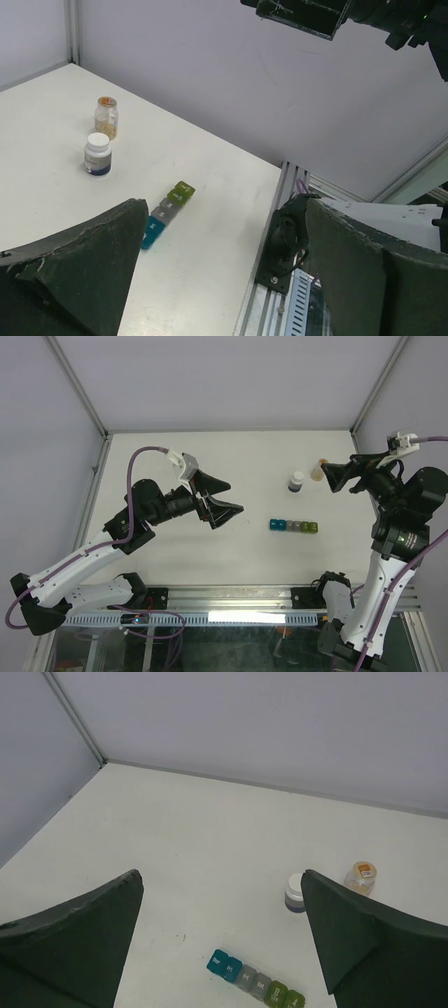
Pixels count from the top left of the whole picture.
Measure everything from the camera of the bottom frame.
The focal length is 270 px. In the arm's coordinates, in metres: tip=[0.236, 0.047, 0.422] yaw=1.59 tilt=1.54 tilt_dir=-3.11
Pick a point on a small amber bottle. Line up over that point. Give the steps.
Small amber bottle: pixel (360, 876)
Spot straight below the gripper: (264, 993)
Offset right in the picture ≈ 0.186 m
Offset up in the picture ≈ 0.167 m
Picture right, in the arm's axes = (cos(yaw), sin(yaw)) = (cos(1.59), sin(1.59)) = (-0.019, 1.000)
Picture up, in the arm's axes = (-sin(yaw), cos(yaw)) = (-1.000, -0.019)
Move = offset right × picture right + offset up × picture up = 0.186 × (-0.019, 1.000) + 0.167 × (-1.000, -0.019) = (-0.171, 0.183) m
New position = tip + move = (0.236, 0.047) + (-0.171, 0.183) = (0.065, 0.230) m
Distance to move = √((-0.171)² + 0.183²) = 0.250 m
Lined up to begin with (within 0.02 m)? 0.250 ≥ 0.02, so no
